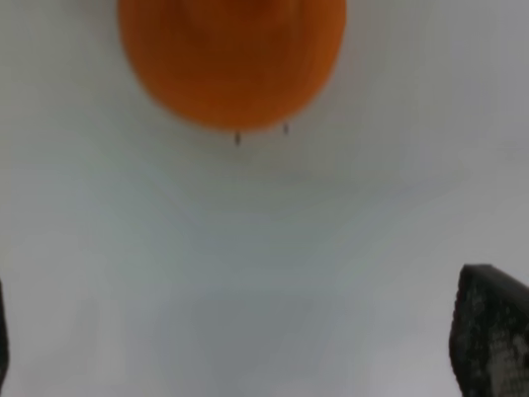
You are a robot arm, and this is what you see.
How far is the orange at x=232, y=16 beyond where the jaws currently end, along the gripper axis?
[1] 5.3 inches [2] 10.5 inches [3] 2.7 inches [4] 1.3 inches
1
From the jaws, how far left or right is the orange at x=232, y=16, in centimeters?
1.1 centimeters to the right
